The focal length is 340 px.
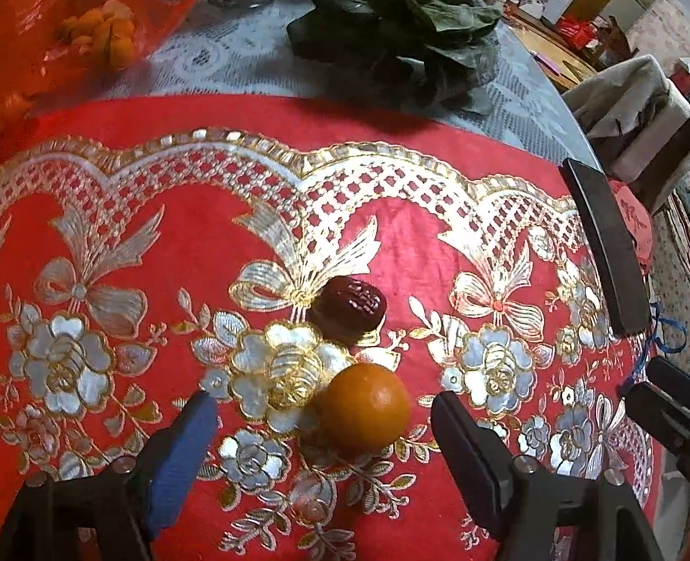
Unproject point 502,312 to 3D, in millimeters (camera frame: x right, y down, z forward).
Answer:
(89, 17, 173)

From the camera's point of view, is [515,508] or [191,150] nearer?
[515,508]

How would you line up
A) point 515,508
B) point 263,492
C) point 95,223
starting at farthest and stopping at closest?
point 95,223 → point 263,492 → point 515,508

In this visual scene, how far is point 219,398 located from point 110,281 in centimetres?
7.5

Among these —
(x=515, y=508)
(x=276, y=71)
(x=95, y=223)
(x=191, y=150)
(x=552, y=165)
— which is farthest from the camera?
(x=552, y=165)

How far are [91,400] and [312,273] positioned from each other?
117 millimetres

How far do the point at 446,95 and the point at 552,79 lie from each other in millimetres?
1581

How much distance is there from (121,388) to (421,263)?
6.09 inches

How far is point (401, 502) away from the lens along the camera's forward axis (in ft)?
0.410

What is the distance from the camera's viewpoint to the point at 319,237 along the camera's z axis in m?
0.160

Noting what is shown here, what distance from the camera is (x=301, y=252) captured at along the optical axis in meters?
0.155

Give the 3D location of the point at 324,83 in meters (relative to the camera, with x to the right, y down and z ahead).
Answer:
(-0.013, -0.140, 0.210)

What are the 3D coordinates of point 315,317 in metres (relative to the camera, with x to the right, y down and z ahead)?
(-0.013, 0.016, 0.146)

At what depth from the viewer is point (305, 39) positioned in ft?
0.696

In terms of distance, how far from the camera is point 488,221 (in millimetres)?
194

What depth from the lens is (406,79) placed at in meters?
0.221

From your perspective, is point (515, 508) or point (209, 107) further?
point (209, 107)

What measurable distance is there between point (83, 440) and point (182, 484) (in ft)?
0.240

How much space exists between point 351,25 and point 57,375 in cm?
28.4

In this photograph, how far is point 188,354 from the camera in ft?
0.415

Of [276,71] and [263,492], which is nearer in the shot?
[263,492]

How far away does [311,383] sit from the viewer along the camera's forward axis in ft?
0.443

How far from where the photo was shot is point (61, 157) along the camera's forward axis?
14.0 centimetres
